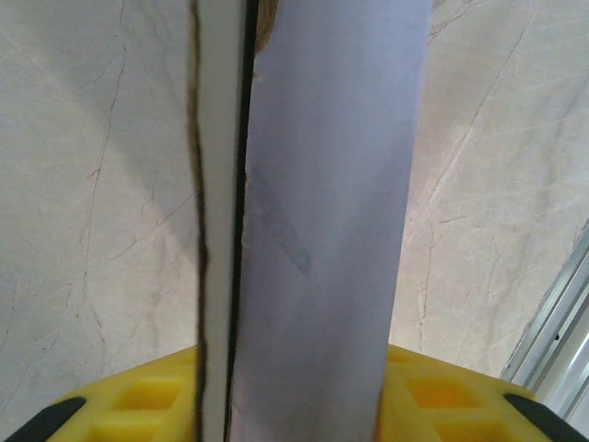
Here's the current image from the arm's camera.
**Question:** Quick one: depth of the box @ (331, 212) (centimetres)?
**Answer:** 6.5

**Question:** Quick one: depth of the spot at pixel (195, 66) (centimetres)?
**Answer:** 17.7

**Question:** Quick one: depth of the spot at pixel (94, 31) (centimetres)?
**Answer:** 17.1

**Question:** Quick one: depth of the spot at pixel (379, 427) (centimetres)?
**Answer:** 6.9

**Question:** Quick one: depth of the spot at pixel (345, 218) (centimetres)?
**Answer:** 6.5

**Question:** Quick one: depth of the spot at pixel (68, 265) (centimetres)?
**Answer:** 18.3

